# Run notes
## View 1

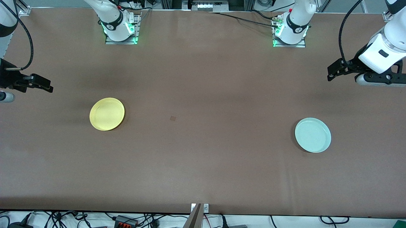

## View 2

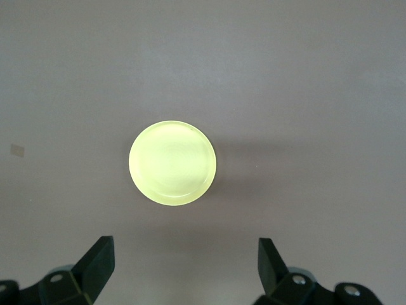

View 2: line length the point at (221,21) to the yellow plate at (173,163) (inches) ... 12
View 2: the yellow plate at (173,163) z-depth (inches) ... 21
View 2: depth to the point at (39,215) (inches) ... 22
